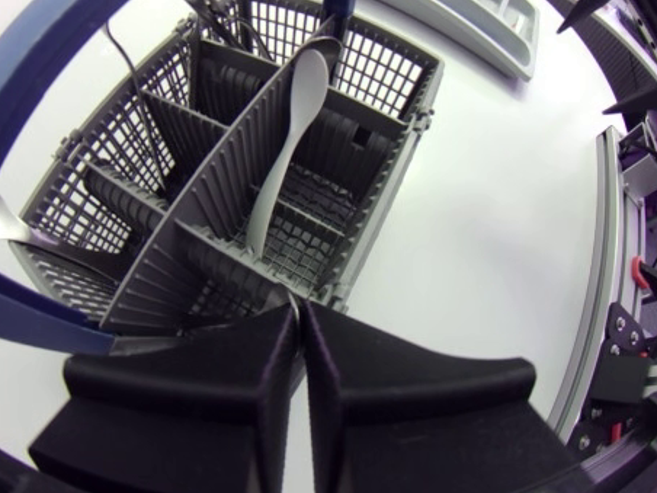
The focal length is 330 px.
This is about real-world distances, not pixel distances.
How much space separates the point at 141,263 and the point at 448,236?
0.770ft

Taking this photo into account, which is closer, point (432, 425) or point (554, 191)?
point (432, 425)

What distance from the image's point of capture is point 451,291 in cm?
25.7

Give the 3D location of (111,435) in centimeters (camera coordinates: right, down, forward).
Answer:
(-2.8, 2.6, 3.2)

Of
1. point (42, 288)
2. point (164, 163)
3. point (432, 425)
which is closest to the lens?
point (432, 425)

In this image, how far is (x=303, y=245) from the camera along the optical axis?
0.751 feet

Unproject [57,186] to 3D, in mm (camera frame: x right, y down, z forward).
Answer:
(-137, -28, 123)

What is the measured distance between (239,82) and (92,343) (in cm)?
16.1

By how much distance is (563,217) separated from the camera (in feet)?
0.988

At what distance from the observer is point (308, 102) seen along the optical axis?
158mm

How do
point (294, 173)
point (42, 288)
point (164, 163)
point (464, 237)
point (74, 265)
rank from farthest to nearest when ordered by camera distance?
1. point (464, 237)
2. point (294, 173)
3. point (164, 163)
4. point (74, 265)
5. point (42, 288)

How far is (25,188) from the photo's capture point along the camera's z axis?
0.219 meters

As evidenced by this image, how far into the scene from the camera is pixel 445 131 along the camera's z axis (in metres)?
0.301

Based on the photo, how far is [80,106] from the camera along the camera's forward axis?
250 millimetres

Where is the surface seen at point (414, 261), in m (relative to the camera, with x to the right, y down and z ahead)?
(0.070, 0.012, 0.259)

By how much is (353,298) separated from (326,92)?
0.150 m

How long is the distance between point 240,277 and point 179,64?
137 mm

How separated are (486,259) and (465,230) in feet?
0.106

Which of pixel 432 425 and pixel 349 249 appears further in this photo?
pixel 349 249

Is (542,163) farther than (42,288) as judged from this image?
Yes

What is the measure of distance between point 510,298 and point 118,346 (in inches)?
11.54

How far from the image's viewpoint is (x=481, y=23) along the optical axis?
0.352m

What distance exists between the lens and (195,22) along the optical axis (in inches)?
5.84
